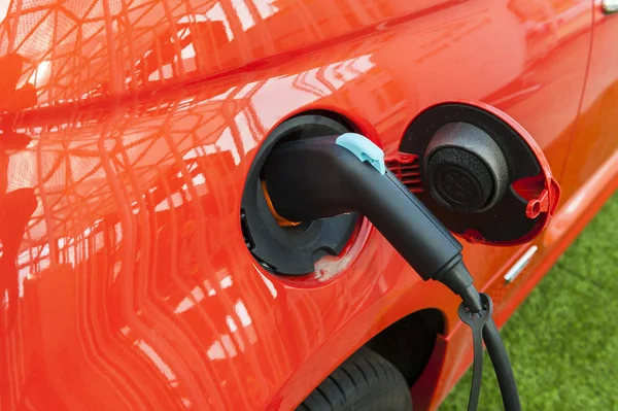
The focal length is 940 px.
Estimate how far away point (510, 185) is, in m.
0.791
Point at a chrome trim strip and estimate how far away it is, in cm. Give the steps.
Position in the image: (520, 265)
Opposite edges: (506, 282), (536, 246)
Span in the image = sqrt((536 - 506)^2 + (282 - 246)^2) = 47 px
Physical span ≈ 5.6 cm
Depth = focal length * physical span / span in the image = 940 * 5.6 / 47 = 112.0 cm
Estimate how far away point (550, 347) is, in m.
1.412
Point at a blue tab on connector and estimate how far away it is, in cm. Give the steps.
Position in the image: (364, 149)
Opposite edges: (341, 135), (385, 165)
Span in the image = sqrt((385 - 341)^2 + (165 - 135)^2) = 53 px
Physical span ≈ 4.2 cm
Depth = focal length * physical span / span in the image = 940 * 4.2 / 53 = 74.5 cm
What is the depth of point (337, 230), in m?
0.832
